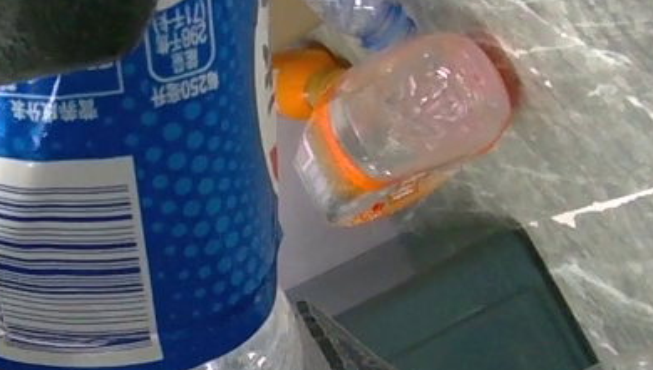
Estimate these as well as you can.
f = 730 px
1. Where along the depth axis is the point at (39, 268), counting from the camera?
About 8.6 centimeters
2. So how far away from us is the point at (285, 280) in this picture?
About 72.3 centimeters
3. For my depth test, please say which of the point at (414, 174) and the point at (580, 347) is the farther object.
The point at (580, 347)
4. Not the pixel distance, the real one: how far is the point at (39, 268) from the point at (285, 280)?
About 64.3 centimeters
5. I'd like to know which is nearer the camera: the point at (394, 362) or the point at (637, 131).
The point at (637, 131)
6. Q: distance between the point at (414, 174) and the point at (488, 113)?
About 5.0 centimeters
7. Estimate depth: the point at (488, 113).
About 41.2 centimeters
